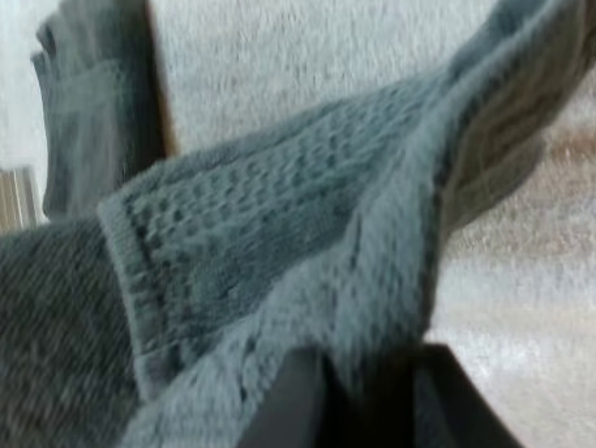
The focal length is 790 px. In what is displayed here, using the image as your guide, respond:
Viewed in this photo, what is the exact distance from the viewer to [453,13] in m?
0.309

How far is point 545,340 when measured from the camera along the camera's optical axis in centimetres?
30.5

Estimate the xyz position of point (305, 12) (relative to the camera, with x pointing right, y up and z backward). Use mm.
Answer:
(4, 100, -374)

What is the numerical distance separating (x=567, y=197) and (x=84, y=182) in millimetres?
356

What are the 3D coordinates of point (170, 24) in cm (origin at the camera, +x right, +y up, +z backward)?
(-7.5, 11.7, -46.8)

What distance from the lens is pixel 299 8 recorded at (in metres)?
0.377

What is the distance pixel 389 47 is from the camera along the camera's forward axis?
337 mm

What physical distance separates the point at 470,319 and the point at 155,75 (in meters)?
0.260

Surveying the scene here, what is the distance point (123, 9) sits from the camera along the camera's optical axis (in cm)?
48.2

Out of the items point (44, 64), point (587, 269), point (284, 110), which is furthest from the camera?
point (44, 64)

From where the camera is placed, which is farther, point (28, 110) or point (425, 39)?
point (28, 110)

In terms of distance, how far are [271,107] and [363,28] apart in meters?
0.078

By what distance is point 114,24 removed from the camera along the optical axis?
1.581 ft

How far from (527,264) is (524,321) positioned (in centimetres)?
2.4

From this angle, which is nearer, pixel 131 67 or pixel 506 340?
pixel 506 340

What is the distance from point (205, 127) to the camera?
1.502 ft

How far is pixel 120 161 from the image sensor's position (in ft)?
1.632
